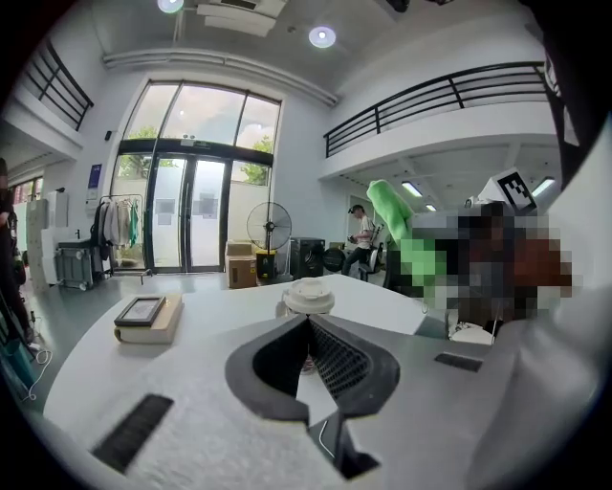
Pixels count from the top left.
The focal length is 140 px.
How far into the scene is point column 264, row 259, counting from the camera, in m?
2.741
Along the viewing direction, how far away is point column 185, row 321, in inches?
13.1
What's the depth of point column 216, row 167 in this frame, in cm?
256.9
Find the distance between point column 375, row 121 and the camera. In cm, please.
223.6
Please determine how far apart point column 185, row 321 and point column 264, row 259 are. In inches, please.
96.4
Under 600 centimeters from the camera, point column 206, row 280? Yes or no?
yes
